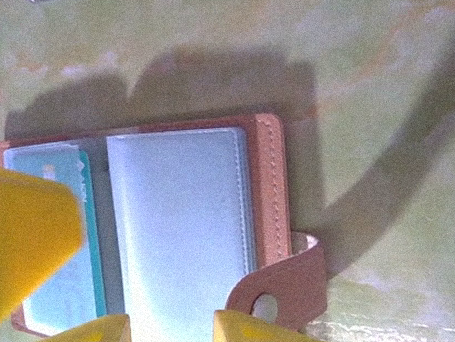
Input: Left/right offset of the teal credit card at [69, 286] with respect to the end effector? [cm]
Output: Left 4.5 cm
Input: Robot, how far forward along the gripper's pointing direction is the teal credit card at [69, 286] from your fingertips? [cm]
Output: 8.7 cm
